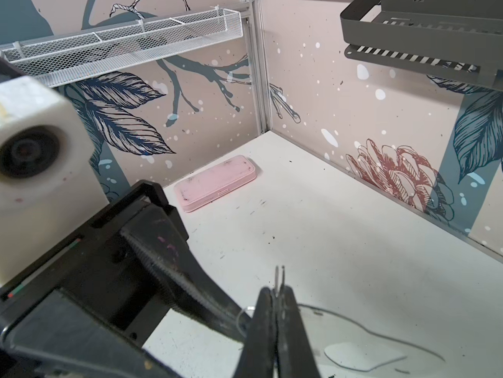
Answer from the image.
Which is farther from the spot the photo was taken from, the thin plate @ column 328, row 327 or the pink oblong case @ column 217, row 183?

That's the pink oblong case.

